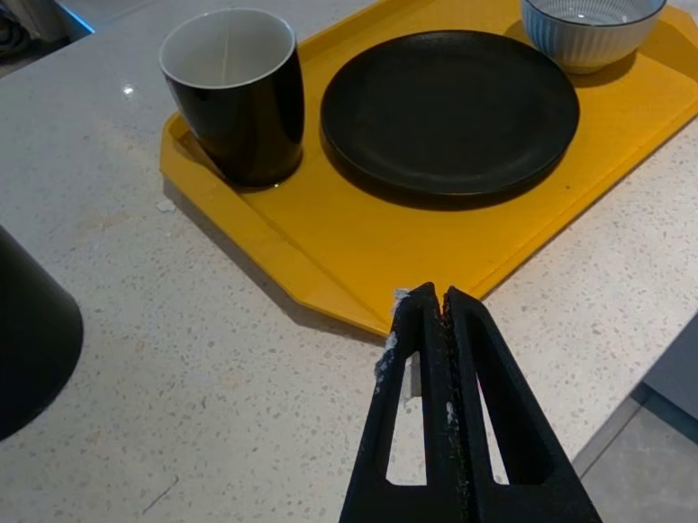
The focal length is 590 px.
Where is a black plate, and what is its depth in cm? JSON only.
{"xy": [451, 102], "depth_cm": 48.1}
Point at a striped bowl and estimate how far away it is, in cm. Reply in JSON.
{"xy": [587, 32], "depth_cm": 44.7}
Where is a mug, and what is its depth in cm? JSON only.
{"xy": [231, 66], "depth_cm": 42.4}
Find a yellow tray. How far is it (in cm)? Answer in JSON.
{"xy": [347, 246], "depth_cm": 41.3}
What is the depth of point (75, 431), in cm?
34.9
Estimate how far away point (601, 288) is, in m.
0.388
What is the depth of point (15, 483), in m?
0.333
